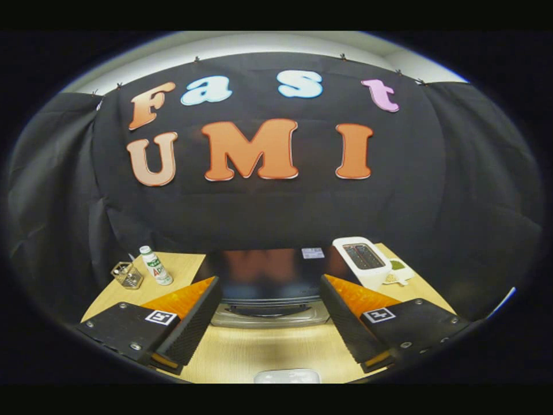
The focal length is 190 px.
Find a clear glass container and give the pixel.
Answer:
(128, 275)

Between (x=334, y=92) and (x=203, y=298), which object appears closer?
(x=203, y=298)

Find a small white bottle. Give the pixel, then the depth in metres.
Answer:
(156, 264), 0.497 metres

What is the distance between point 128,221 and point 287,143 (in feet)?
3.170

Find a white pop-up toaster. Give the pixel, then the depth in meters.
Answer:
[363,261], 0.471 meters

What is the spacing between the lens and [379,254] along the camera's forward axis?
0.498 m

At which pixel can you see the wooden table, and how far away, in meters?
(266, 349), 0.321 meters

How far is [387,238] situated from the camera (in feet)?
2.819

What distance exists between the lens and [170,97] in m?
0.601

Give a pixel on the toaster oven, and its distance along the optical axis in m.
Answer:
[269,271], 0.412 m

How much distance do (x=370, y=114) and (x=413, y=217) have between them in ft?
2.064

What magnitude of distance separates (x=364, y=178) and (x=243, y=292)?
711 mm

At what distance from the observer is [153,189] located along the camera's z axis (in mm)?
780

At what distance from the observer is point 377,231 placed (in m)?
0.848

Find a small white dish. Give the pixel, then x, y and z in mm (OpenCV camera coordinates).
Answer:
(396, 274), at (466, 288, 570)

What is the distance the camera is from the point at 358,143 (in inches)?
27.65

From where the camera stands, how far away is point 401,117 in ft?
2.095

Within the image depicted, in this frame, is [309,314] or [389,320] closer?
[389,320]

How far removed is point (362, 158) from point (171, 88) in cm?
93.5

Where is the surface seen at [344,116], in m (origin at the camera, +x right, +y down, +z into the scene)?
(0.283, -0.431, 0.655)

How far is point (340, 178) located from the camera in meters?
0.763

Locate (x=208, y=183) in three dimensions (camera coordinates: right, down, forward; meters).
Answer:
(-0.292, -0.123, 0.768)

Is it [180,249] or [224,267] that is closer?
[224,267]
